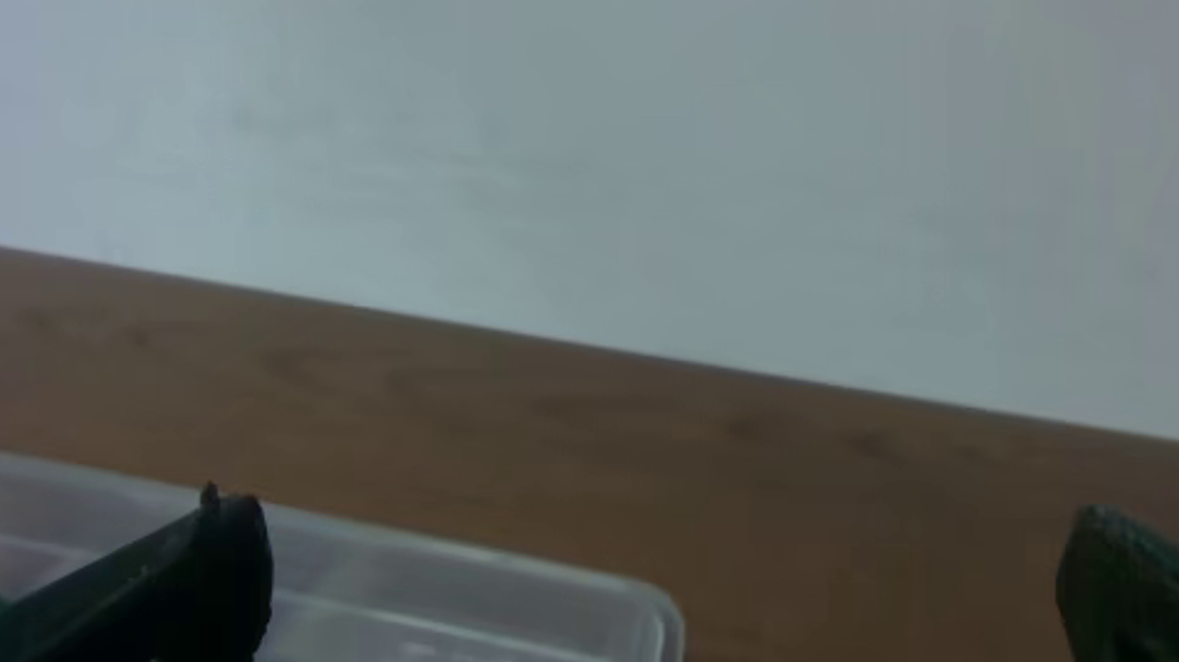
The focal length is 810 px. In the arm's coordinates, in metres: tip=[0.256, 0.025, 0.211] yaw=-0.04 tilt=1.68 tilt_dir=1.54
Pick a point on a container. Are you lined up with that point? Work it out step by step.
Container: at (436, 631)
Going straight down, the gripper lands: below the picture
Error right in the picture ≈ -0.077 m
Error up in the picture ≈ 0.168 m
Picture right, in the arm's axes = (cos(yaw), sin(yaw)) = (cos(-0.04), sin(-0.04)) = (0.999, -0.040)
Picture up, in the arm's axes = (-sin(yaw), cos(yaw)) = (0.040, 0.999)
Move = error right * picture right + error up * picture up = -0.077 * (0.999, -0.040) + 0.168 * (0.040, 0.999) = (-0.070, 0.171) m
Target = tip + move = (0.256, 0.025) + (-0.070, 0.171) = (0.186, 0.196) m
Length of the move = sqrt((-0.070)^2 + 0.171^2) = 0.185 m
Lined up (within 0.02 m)? 0.185 >= 0.02, so no
